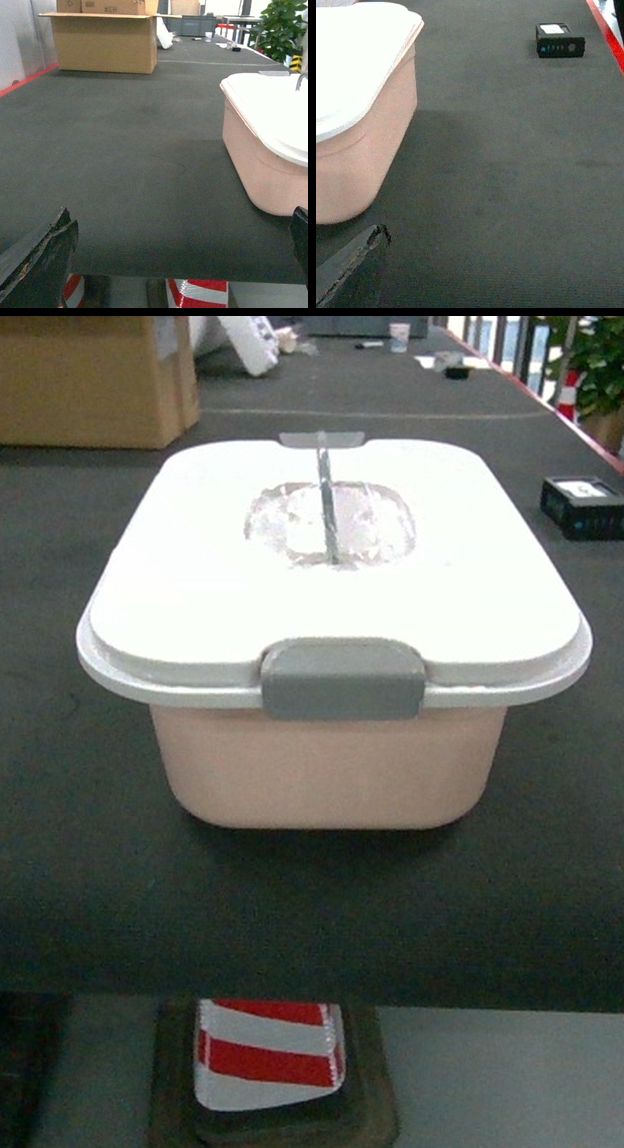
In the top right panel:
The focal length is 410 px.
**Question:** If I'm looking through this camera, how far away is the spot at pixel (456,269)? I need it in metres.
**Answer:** about 0.385 meters

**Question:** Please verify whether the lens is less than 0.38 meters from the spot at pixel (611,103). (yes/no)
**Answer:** no

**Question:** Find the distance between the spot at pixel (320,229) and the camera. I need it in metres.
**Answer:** about 0.432 meters

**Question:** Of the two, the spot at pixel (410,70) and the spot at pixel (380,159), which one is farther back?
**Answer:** the spot at pixel (410,70)

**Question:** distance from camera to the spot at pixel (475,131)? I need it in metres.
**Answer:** about 0.589 meters

